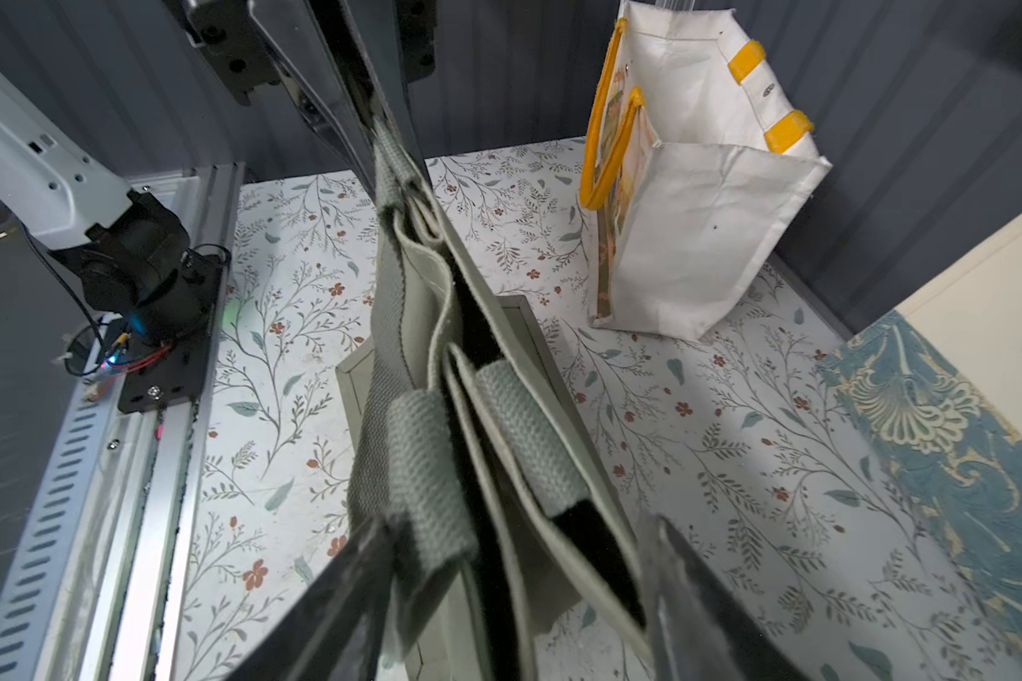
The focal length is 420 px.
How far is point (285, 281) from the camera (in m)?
0.529
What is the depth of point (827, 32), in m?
0.511
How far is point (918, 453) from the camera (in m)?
0.414
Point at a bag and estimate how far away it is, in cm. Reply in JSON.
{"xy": [705, 167], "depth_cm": 35.5}
